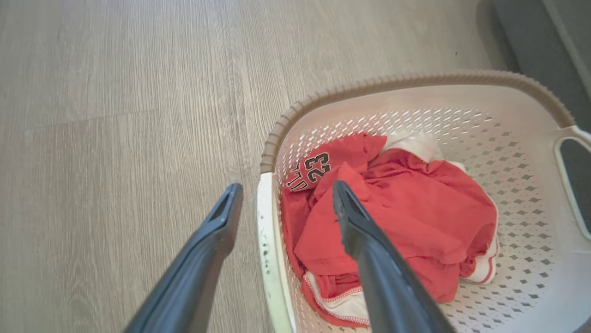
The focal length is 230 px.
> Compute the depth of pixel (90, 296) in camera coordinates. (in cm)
That's 26.0 cm.
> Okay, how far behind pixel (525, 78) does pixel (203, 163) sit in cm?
Just about 12.6 cm.
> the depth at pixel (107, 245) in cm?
Estimated at 27.6 cm.
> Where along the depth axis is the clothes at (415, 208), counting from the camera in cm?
It's about 25.0 cm away.
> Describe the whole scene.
A pale plastic laundry basket holding red and white clothing sits on a light wood-look floor. Two dark gripper fingers reach in from the bottom of the view, and part of a dark grey object shows in the upper right corner.
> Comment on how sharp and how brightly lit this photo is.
The light is soft and fairly even, but the picture looks slightly hazy and soft.
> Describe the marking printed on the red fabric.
It has a dark number 23 with a light outline, along with some partly hidden lettering.
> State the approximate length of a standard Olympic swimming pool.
About 50 metres
